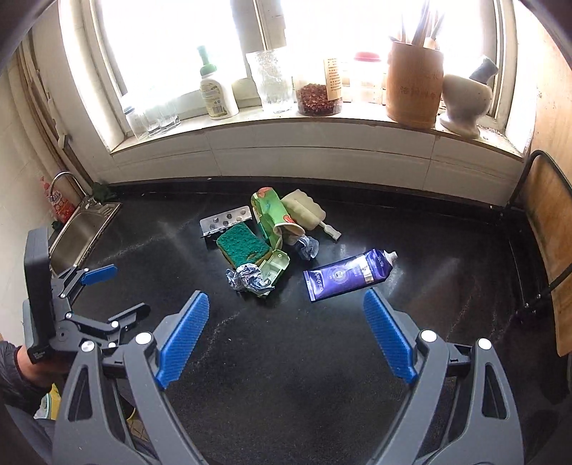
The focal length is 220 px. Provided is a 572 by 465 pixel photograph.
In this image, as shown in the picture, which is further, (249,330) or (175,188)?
(175,188)

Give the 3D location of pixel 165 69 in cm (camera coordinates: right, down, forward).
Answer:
(-30.9, -41.8, 37.0)

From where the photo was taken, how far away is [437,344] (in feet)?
0.20

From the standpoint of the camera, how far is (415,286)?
30.0 cm

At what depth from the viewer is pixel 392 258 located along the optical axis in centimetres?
31.4

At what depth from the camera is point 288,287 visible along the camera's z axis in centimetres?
34.0

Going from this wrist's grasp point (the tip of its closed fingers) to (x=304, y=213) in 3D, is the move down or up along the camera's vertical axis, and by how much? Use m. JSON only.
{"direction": "up", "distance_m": 0.072}

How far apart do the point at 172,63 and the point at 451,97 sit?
600 mm

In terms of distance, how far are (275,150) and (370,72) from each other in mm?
236

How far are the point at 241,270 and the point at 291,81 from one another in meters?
0.34

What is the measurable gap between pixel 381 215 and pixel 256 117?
0.998ft

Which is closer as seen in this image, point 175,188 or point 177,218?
point 177,218

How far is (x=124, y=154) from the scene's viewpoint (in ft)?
1.68

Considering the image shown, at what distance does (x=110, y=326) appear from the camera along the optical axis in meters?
0.14

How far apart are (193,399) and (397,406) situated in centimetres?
29.0

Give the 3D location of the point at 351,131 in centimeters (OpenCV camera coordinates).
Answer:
(10.9, -17.4, 33.2)

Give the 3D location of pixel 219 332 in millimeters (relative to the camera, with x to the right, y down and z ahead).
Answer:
(-106, 153, 305)

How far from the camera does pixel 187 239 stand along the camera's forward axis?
17.31 inches

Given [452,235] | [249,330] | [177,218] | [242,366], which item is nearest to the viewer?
[242,366]

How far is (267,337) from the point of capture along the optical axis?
29.3 centimetres

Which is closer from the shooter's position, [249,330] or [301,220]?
[249,330]

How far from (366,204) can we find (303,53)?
1.046 feet

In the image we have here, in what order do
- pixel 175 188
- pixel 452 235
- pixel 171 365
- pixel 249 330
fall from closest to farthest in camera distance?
pixel 171 365 → pixel 249 330 → pixel 452 235 → pixel 175 188

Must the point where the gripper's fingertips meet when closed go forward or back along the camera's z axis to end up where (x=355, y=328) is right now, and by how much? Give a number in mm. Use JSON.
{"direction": "forward", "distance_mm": 151}

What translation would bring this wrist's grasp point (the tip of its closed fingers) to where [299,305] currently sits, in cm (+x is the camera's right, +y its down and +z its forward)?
(1.7, 7.0, 18.9)

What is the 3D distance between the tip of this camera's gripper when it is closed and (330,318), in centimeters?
19.8

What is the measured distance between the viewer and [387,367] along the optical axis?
0.771 ft
